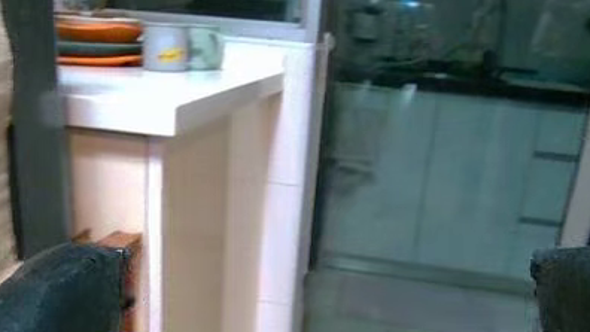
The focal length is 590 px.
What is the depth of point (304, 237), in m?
1.230
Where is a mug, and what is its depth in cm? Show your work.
Pixel: (164, 39)
Edge pixels: (143, 47), (188, 47)
Apparent size = 188 - 143 = 45 px
Real size ≈ 7.4 cm
Distance = focal length · real size / apparent size = 590 · 7.4 / 45 = 97.0 cm
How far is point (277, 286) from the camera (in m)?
1.210
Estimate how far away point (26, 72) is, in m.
0.506
